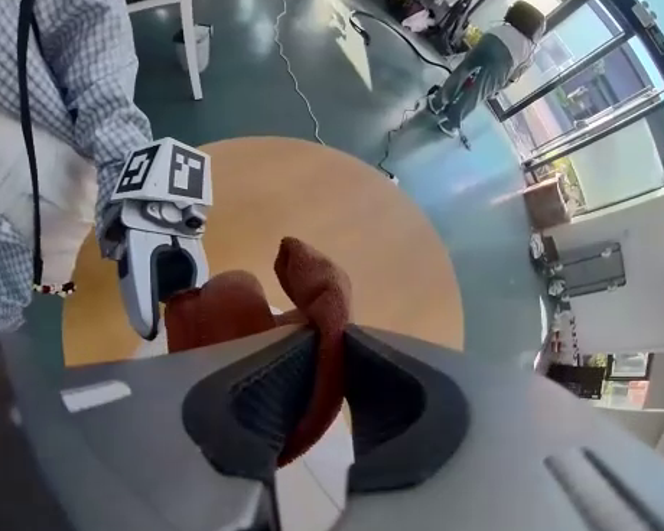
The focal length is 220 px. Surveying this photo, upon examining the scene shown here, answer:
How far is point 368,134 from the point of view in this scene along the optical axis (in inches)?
56.88

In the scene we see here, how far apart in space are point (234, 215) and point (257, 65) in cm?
153.9

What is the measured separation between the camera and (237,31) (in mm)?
1056

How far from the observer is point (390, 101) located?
5.106 feet

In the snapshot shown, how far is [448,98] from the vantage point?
60.77 inches

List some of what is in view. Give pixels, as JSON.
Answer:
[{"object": "red-brown cloth", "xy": [305, 289]}]

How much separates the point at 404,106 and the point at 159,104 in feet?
6.503

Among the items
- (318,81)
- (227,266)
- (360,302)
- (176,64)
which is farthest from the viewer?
(318,81)

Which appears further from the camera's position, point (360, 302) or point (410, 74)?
point (410, 74)

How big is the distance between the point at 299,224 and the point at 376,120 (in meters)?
1.534

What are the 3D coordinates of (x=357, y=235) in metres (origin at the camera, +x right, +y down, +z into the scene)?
(0.060, -0.069, 0.510)

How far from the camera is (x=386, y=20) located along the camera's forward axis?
67.81 inches

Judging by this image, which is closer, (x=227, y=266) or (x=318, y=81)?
(x=227, y=266)

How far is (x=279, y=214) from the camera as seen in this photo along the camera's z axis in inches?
17.70

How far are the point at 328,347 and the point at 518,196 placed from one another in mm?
3223

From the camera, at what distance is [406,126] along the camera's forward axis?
5.234ft

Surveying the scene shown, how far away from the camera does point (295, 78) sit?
1.235 m

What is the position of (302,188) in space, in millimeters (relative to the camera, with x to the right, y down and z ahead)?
(-68, -174, 470)
